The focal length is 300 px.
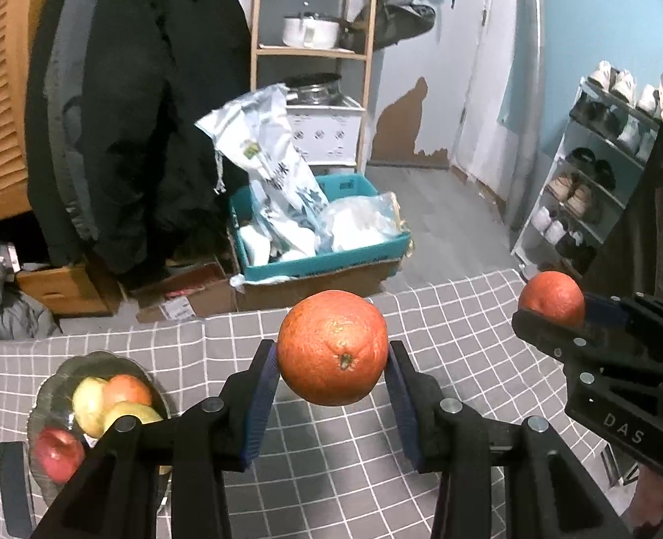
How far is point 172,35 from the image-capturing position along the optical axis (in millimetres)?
369

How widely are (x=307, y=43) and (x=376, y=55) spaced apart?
0.41 metres

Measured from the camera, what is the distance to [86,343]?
0.33 metres

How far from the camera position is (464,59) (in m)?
1.34

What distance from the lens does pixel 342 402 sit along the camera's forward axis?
10.3 centimetres

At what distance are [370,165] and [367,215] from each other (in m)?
1.24

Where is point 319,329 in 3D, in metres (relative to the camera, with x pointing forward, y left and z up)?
(0.102, 0.004, -0.021)

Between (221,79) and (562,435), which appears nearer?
(562,435)

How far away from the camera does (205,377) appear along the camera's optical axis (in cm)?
33.0

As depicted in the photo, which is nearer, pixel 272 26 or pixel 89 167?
pixel 89 167

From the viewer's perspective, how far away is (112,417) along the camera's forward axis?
0.20 m

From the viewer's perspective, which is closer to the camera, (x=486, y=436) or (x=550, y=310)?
(x=486, y=436)

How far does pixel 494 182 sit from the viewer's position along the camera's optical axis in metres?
1.61

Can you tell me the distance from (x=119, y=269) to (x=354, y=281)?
50.4 centimetres

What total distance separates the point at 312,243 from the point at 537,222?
1025 millimetres

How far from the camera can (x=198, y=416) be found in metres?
0.07

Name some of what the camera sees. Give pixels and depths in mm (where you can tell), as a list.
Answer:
- shoe rack [592,182]
- teal box [332,259]: 576 mm
- desk [332,503]: 258 mm
- wooden shelf [368,49]: 614 mm
- fruit bowl [48,398]

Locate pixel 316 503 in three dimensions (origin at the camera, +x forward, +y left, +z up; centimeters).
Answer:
(25.5, 1.6, -25.2)
